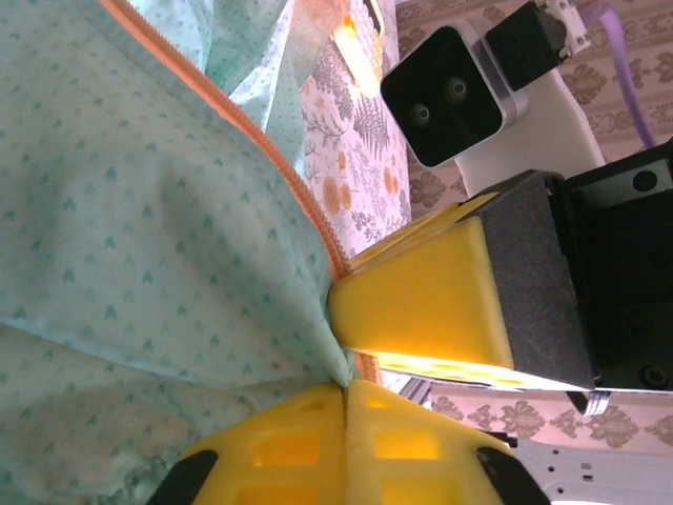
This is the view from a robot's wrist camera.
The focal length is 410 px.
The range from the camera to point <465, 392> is 74.4 cm.
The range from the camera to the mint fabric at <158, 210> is 9.0 cm.
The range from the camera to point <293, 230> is 9.5 cm.
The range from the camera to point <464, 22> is 13.5 cm.
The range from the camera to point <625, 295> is 11.6 cm.
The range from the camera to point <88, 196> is 8.8 cm.
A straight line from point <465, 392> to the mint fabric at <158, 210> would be 75.5 cm long.
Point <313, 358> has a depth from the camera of 8.9 cm.
